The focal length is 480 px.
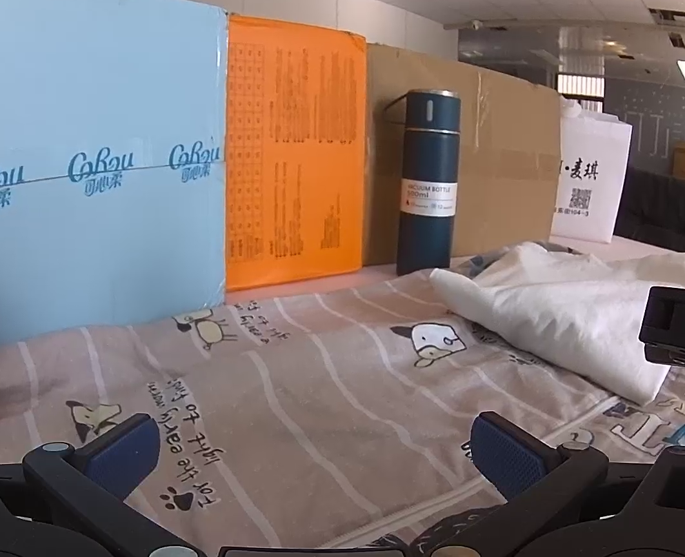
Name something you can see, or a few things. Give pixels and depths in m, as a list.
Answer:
- printed cartoon bedsheet (327,392): 0.283 m
- pale blue box (11,146): 0.249 m

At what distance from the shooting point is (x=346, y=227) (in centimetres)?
57.0

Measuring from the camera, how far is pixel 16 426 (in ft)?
0.663

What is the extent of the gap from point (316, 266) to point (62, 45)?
367 millimetres

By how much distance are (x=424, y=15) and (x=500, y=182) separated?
5769 mm

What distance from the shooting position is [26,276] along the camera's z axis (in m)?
0.273

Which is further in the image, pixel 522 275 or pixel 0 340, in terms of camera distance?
pixel 522 275

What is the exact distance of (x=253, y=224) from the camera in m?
0.502

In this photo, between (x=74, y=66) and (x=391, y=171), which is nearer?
(x=74, y=66)

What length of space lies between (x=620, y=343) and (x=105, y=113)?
41.4 centimetres

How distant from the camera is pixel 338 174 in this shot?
547 mm

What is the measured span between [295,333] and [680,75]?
258.00 inches

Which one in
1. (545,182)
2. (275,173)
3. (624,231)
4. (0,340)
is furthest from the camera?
(624,231)

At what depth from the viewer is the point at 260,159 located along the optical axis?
0.489 m

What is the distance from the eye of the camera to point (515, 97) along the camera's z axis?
27.13 inches

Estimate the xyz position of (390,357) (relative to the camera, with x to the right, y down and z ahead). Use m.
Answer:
(0.034, 0.055, 0.334)

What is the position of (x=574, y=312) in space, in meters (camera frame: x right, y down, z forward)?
(0.177, 0.024, 0.338)

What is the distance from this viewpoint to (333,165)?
541 mm
